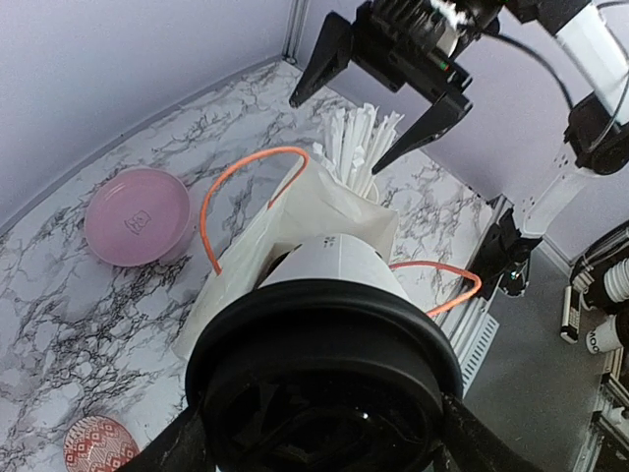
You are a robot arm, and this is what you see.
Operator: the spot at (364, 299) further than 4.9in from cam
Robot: No
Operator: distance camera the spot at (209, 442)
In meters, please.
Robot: 0.072m, roughly.
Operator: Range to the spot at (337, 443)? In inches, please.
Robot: The depth is 3.0in.
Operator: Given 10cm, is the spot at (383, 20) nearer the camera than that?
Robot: No
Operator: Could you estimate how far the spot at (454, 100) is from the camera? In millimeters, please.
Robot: I'd estimate 203mm.
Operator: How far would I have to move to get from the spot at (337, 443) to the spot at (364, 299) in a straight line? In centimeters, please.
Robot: Around 4.0cm.
